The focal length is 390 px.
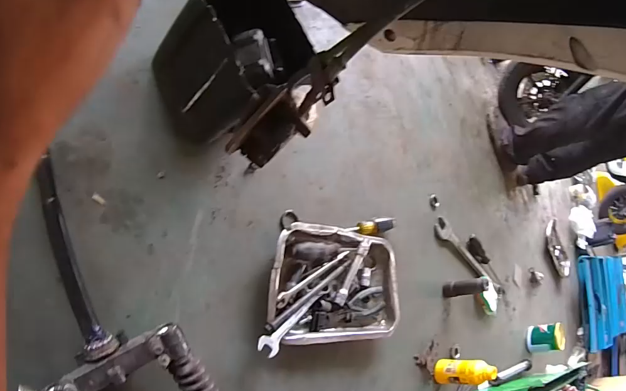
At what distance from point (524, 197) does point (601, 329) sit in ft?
3.17

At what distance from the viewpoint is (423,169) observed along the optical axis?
39.84 inches

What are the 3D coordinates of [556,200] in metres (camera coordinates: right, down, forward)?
(1.321, 0.048, 1.807)

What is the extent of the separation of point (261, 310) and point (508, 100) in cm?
130.1

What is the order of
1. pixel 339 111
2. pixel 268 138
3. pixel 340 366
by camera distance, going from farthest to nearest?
1. pixel 339 111
2. pixel 340 366
3. pixel 268 138

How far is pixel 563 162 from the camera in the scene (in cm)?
135.0

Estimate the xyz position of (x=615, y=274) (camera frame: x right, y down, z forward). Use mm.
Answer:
(1889, 555, 1862)

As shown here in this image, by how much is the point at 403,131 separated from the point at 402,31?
1.912 ft

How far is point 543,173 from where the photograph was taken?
4.554 ft

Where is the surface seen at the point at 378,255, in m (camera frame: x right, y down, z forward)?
(0.136, 0.129, 0.804)

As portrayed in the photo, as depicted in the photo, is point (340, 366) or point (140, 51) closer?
point (140, 51)

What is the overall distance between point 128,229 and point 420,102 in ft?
2.88

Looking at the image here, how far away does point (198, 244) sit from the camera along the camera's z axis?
0.58 metres

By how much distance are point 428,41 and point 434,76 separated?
847 millimetres

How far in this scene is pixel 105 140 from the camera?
19.96 inches

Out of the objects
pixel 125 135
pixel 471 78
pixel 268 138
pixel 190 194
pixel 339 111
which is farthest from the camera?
pixel 471 78

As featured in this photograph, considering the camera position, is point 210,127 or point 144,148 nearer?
point 144,148

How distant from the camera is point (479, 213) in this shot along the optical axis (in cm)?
117.1

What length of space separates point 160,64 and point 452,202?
2.815ft

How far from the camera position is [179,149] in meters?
0.60

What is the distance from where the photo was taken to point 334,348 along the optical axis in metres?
0.68

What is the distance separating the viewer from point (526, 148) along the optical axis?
1.26 meters
